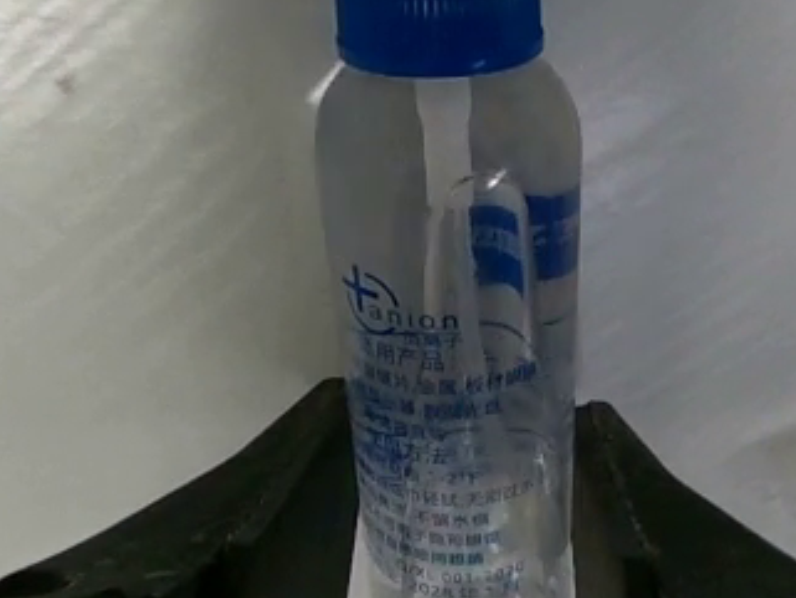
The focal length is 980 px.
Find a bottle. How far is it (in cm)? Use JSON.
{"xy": [445, 120], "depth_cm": 10.5}
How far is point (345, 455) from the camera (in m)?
0.133
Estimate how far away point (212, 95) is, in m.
0.125
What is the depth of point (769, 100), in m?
0.136
